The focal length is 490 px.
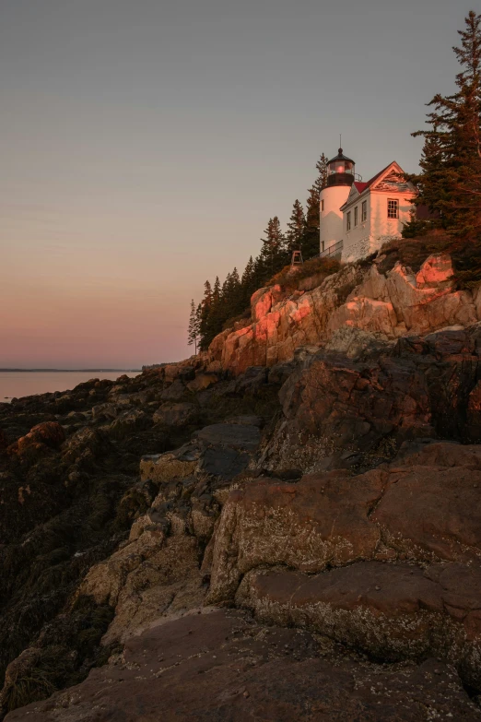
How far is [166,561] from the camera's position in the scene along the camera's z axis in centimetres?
1016

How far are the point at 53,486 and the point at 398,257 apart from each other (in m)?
26.3

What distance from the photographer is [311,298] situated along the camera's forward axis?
3850cm

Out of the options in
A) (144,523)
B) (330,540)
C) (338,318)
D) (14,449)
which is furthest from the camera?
(338,318)

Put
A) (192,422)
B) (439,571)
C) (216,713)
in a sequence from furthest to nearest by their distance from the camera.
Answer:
(192,422), (439,571), (216,713)

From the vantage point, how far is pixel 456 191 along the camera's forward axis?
92.6 feet

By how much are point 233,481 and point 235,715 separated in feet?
20.3

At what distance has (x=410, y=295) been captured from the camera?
2845 cm

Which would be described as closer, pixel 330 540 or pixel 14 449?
pixel 330 540

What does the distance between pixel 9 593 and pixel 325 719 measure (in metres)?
10.3

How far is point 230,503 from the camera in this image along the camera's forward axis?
8.46 m

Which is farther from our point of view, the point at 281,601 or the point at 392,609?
the point at 281,601

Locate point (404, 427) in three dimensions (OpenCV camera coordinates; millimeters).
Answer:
(4411, 1789, 13133)

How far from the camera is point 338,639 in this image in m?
5.92

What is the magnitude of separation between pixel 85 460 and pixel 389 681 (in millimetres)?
16829

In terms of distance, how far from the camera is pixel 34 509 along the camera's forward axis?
1617 centimetres

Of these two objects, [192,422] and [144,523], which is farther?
[192,422]

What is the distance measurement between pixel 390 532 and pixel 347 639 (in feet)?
5.52

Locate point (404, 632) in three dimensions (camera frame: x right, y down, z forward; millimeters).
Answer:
(1862, 3066, 5512)

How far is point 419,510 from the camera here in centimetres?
702

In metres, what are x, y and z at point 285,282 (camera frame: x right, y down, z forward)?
(4.26, -7.47, 46.44)

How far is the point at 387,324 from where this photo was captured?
94.9 feet

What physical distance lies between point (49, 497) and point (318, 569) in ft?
41.8
